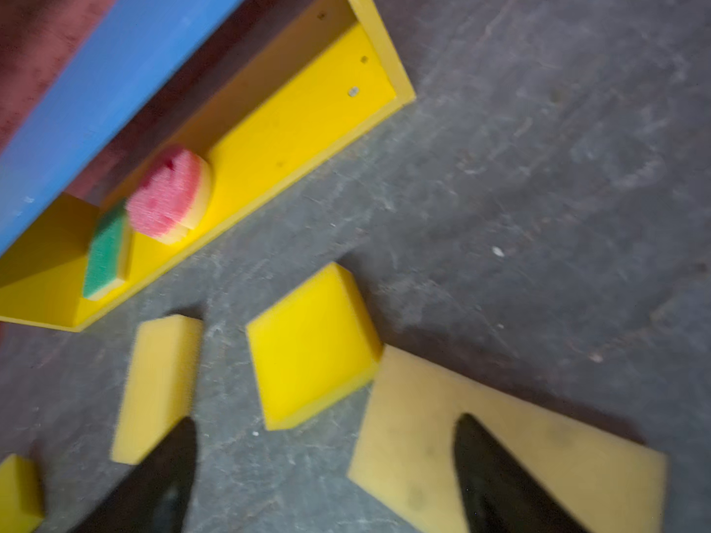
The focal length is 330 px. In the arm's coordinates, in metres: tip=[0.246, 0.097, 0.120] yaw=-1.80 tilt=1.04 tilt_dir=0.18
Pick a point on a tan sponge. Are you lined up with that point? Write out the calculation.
Tan sponge: pixel (417, 419)
Spot straight below the gripper: (419, 424)
Offset right in the image ≈ 0.000 m
Offset up in the image ≈ 0.002 m
Image right, in the arm's axes = (cos(yaw), sin(yaw)) = (cos(-1.80), sin(-1.80)) = (-0.227, -0.974)
Image up, in the arm's axes = (-sin(yaw), cos(yaw)) = (0.974, -0.227)
Move = offset right × image right + offset up × image up = 0.000 × (-0.227, -0.974) + 0.002 × (0.974, -0.227) = (0.002, 0.000) m
Goal = tip + move = (0.246, 0.097) + (0.002, 0.000) = (0.248, 0.097) m
Length of the move = √(0.002² + 0.000²) = 0.002 m
Lined up (within 0.02 m)? 0.002 < 0.02, so yes
